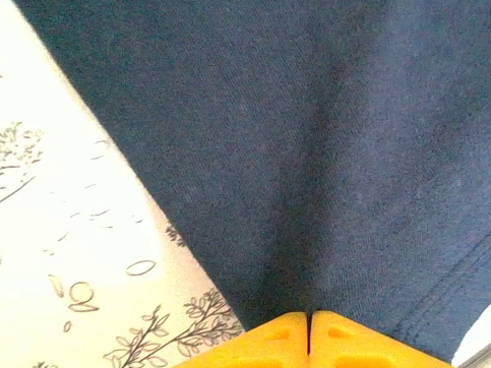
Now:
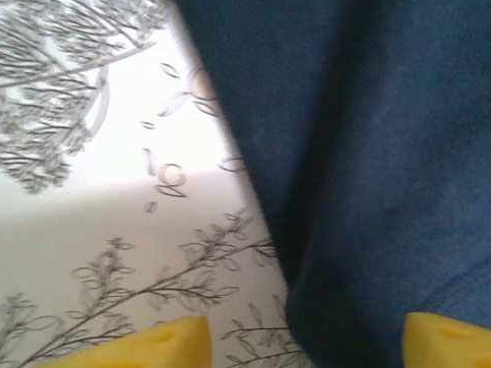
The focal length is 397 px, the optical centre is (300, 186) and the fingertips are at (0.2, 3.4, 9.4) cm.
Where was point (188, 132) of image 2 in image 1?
[89, 248]
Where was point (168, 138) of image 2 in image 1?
[70, 259]
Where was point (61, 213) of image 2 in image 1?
out of view
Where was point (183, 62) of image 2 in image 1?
[68, 185]
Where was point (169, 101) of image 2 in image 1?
[65, 224]
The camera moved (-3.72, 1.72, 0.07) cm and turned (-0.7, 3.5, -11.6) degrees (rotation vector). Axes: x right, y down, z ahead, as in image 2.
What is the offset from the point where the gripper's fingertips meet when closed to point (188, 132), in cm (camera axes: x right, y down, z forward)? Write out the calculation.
In image 1: (89, 248)
Lens distortion: small
With the camera's turn undone = (89, 248) rotated by (0.7, -3.5, 11.6) degrees = (49, 198)
Shift in x = 49 - 188 = -139 px
Pixels from centre = 49 - 300 = -251 px
Depth = (focal length * move right - pixels from centre * move ahead) / shift = (397 * (-3.72) - (-251) * 0.07) / (-139) = (-1476.84 - (-17.57)) / (-139) = -1459.27 / (-139) = 10.5 cm
Right of the camera = (x - centre x) * depth / focal length = (188 - 300) * 10.5 / 397 = -3.0 cm
Down from the camera = (y - centre y) * depth / focal length = (132 - 186) * 10.5 / 397 = -1.4 cm
Offset = (right, down, depth) - fingertips = (-3.0, -1.4, 10.5) - (0.2, 3.4, 9.4) = (-3.2, -4.8, 1.1) cm
Would closing now pinch that exact spot? no
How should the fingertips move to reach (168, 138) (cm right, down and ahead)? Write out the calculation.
In image 1: (70, 259)
Lens distortion: small
With the camera's turn undone = (70, 259) rotated by (0.7, -3.5, 11.6) degrees = (27, 205)
Shift in x = 27 - 168 = -141 px
Pixels from centre = 27 - 300 = -273 px
Depth = (focal length * move right - pixels from centre * move ahead) / shift = (397 * (-3.72) - (-273) * 0.07) / (-141) = (-1476.84 - (-19.11)) / (-141) = -1457.73 / (-141) = 10.3 cm
Right of the camera = (x - centre x) * depth / focal length = (168 - 300) * 10.3 / 397 = -3.4 cm
Down from the camera = (y - centre y) * depth / focal length = (138 - 186) * 10.3 / 397 = -1.2 cm
Offset = (right, down, depth) - fingertips = (-3.4, -1.2, 10.3) - (0.2, 3.4, 9.4) = (-3.6, -4.6, 0.9) cm
Would closing now pinch that exact spot? no
